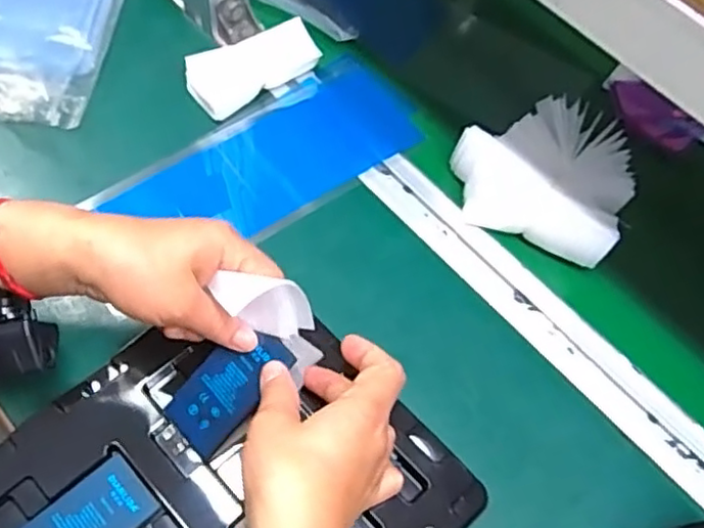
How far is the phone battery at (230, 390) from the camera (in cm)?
40.2
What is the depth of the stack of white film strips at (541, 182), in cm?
47.7
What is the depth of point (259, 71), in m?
0.516
